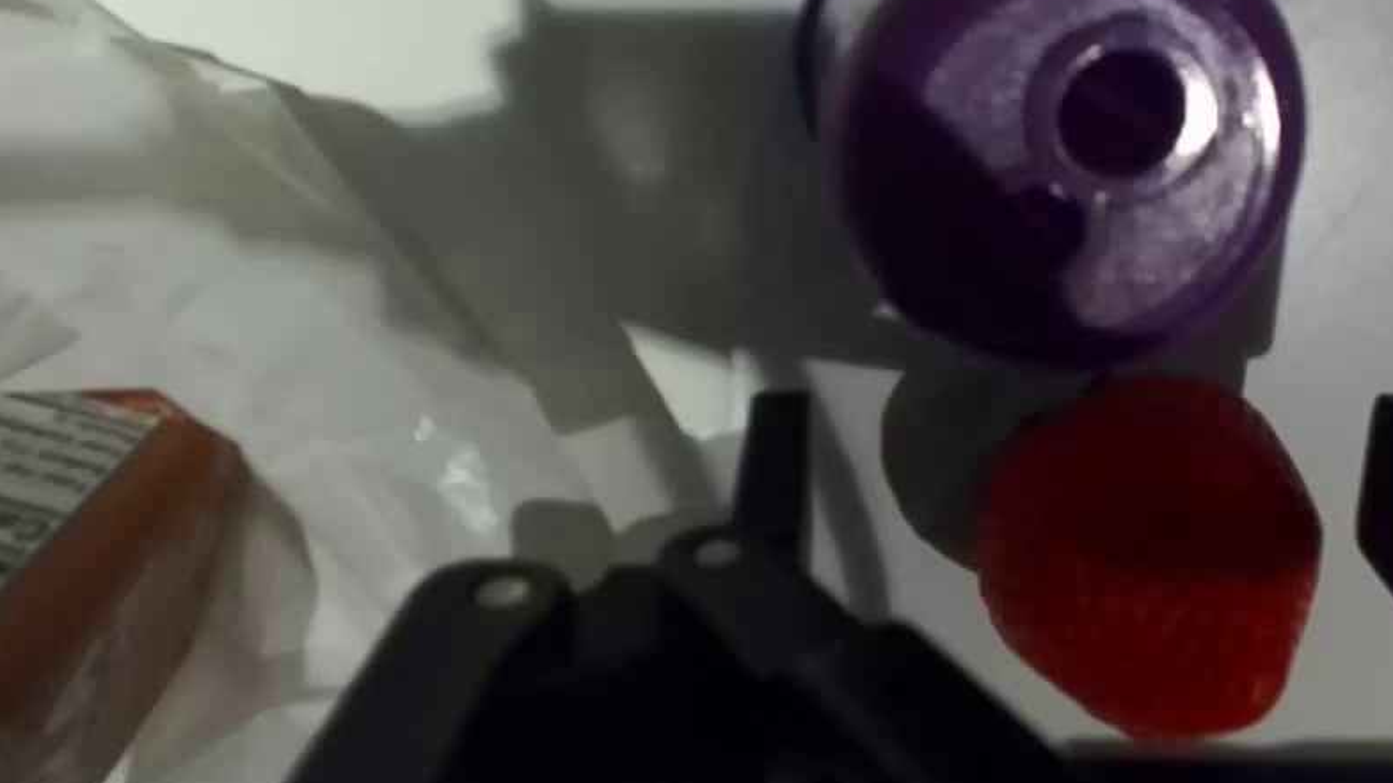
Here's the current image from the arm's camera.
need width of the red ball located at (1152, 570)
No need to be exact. 4 centimeters
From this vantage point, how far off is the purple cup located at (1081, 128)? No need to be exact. 12 centimeters
